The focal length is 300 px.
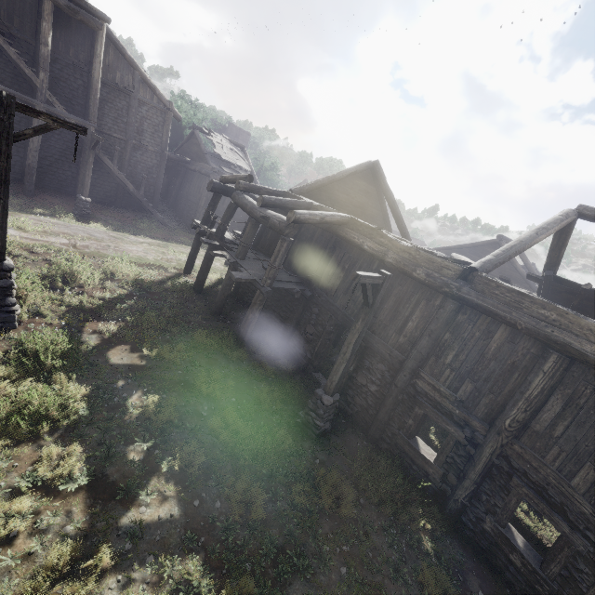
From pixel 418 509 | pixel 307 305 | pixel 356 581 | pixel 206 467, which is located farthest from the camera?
pixel 307 305

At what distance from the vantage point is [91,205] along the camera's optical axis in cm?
2028

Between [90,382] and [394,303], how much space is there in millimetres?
8309

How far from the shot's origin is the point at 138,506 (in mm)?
5074

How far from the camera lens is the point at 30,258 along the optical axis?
419 inches

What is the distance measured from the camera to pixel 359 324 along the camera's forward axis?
741 centimetres

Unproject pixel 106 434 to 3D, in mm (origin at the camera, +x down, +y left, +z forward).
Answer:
(2789, 3886, 6051)

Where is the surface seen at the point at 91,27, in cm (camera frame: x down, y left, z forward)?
(-1465, 1117, 1614)

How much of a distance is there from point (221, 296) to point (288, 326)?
3054mm

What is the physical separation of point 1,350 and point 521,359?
11772mm

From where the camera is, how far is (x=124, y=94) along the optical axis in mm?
19906

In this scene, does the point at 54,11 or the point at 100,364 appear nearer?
the point at 100,364

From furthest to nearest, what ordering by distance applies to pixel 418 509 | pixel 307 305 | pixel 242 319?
pixel 242 319 > pixel 307 305 > pixel 418 509

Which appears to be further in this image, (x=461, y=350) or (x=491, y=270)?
(x=491, y=270)

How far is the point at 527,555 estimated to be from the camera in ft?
20.0

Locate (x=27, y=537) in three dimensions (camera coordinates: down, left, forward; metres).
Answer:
(3.40, 3.82, 4.20)

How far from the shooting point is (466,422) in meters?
7.18

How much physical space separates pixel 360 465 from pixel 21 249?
13464 mm

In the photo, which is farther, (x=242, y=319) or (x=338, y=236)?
(x=242, y=319)

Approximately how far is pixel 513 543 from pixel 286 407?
5.70m

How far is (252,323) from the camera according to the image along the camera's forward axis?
1077 cm

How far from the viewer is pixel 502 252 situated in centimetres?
830

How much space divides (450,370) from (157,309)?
33.4 feet
